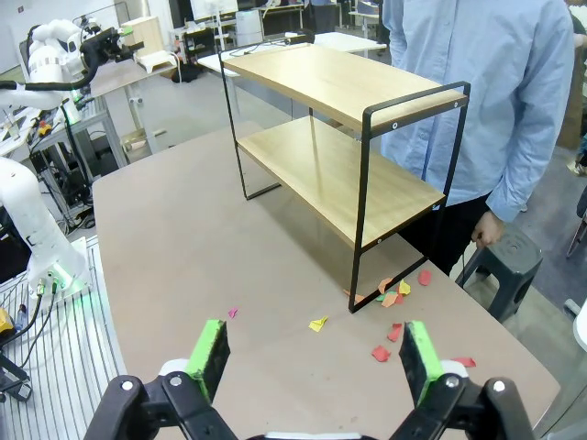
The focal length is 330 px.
Question: Tell me the distance from the camera to the surface at (434, 415). Reply in plain English.
Answer: Maybe 8.0 cm.

Question: Depth comparison between the shelf at (344, 118) and the black stool at (509, 267): which is farther? Reply in plain English.
Answer: The black stool.

Question: depth of the surface at (189, 82)
Reply in plain English.
Answer: The depth is 449.6 cm.

Question: Is the surface at (190, 20) farther from the camera than the surface at (460, 395), or is it the other way around? Reply in plain English.
Answer: My answer is the surface at (190, 20).

Question: depth of the surface at (492, 191)
Reply in plain English.
Answer: 63.0 cm, roughly.

